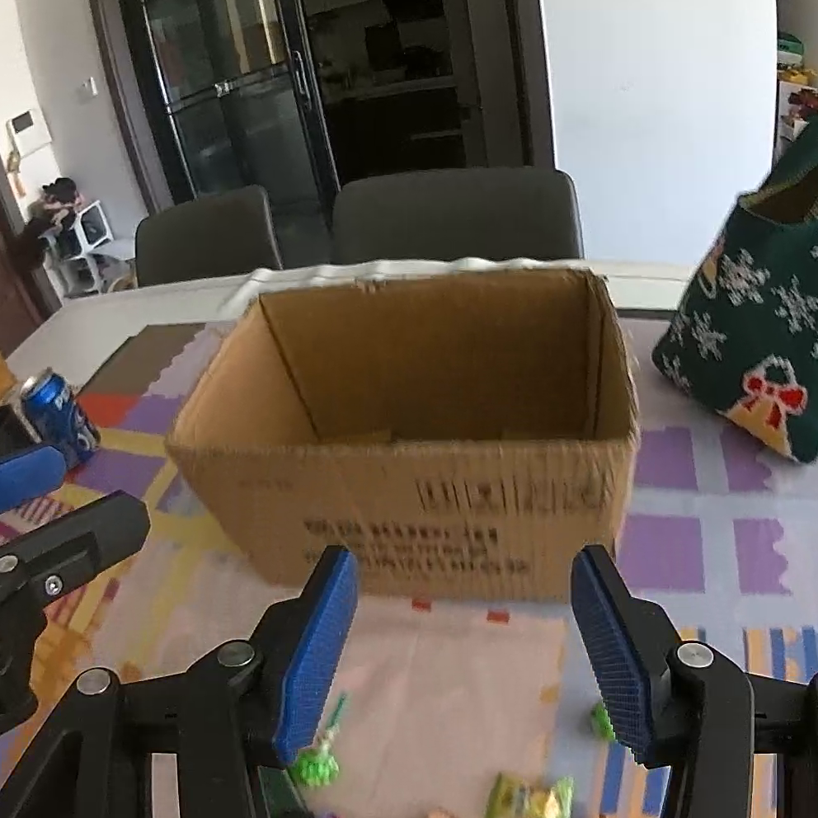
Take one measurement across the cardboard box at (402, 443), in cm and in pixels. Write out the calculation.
Actual size ≈ 19.6 cm
Edges: (402, 279), (402, 594)
Size in the image = 594 − 279 = 315 px
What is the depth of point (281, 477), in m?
0.226
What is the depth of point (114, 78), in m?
1.207
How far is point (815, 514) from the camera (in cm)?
30.6
